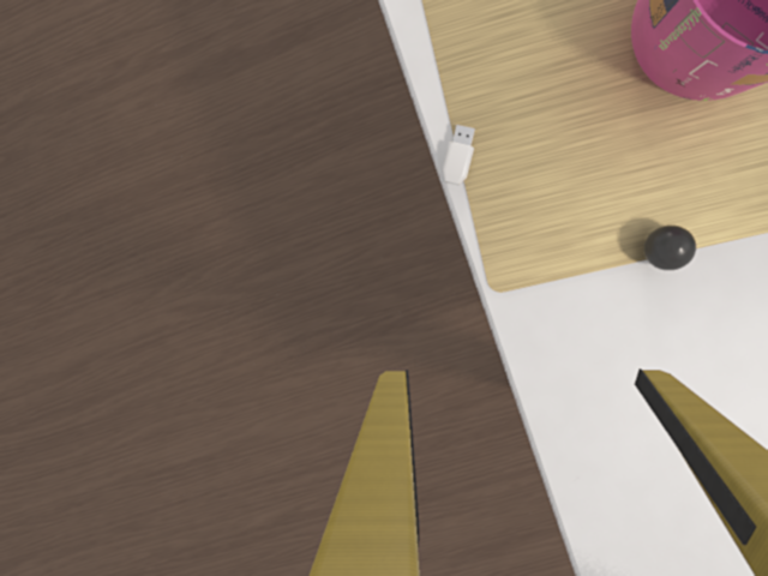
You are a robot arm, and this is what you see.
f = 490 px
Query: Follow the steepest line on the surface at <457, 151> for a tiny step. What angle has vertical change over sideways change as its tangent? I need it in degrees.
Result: 1°.
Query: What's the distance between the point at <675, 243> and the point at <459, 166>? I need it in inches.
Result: 5 inches.
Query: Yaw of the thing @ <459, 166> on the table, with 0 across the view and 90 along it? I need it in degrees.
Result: 76°.
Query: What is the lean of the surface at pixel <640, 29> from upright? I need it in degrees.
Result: 6°.
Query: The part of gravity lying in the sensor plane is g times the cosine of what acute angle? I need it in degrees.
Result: 82°.
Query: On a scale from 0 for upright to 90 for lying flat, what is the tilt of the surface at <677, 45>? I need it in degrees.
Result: 4°.
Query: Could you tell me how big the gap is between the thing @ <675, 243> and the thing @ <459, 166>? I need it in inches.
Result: 5 inches.
